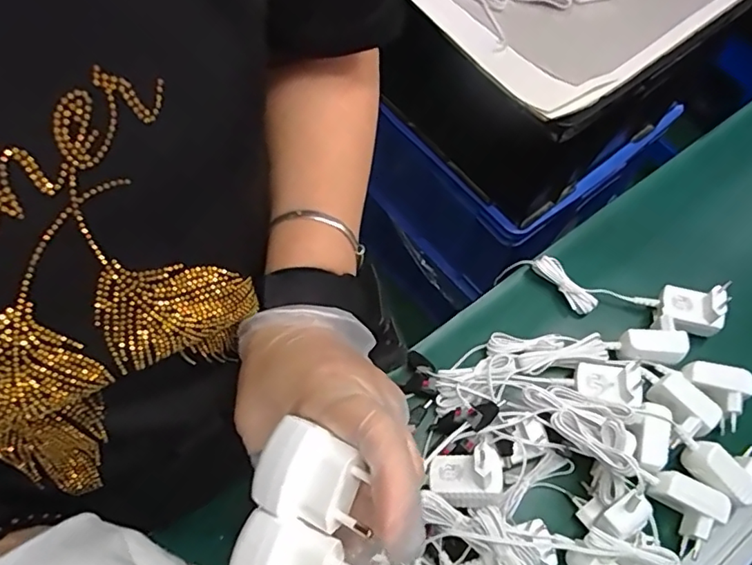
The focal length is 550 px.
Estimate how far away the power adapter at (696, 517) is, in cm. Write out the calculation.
Edge pixels: (657, 474), (697, 547)
Physical span ≈ 7.2 cm
Span in the image = √((697 − 657)² + (547 − 474)²) = 83 px
Depth = focal length × physical span / span in the image = 550 × 7.2 / 83 = 47.7 cm
